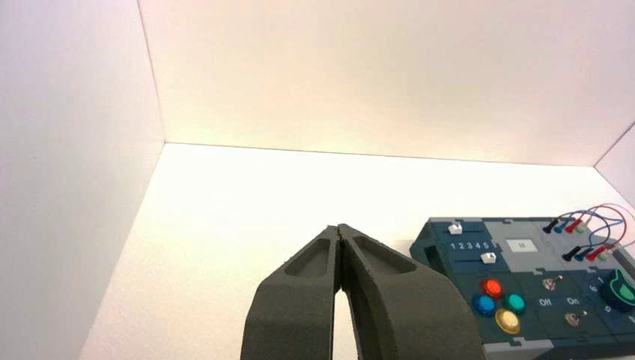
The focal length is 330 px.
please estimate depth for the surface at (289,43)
About 60.2 cm
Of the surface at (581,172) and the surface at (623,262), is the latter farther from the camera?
No
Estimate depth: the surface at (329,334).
About 7.0 cm
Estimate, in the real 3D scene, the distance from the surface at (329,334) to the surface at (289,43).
About 60.9 cm
